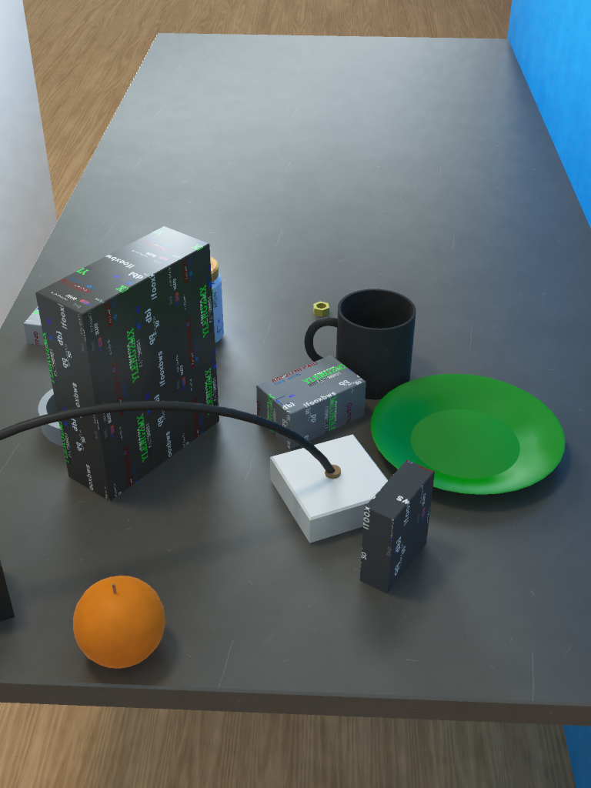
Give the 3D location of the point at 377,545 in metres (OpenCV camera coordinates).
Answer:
(0.071, 0.132, 0.840)

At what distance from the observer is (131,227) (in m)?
1.440

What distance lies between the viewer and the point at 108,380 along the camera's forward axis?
89.1cm

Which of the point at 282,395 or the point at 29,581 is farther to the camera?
the point at 282,395

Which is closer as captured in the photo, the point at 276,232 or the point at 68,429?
the point at 68,429

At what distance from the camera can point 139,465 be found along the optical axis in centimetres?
97.8

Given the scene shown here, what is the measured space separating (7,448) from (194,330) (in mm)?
245

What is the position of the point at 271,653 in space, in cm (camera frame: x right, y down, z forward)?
(-2.0, 21.8, 81.3)

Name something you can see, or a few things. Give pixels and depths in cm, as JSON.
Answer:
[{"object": "mug", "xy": [371, 345], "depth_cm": 105.6}]

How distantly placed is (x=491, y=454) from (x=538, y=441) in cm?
5.3

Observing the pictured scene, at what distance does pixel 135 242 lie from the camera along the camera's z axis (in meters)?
0.936

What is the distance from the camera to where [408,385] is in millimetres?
1085

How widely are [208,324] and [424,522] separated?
0.969 ft

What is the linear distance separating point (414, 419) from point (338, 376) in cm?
9.6

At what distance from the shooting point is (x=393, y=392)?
1.074 meters

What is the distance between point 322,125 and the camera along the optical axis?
177.0 centimetres

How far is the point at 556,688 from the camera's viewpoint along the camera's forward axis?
787 millimetres
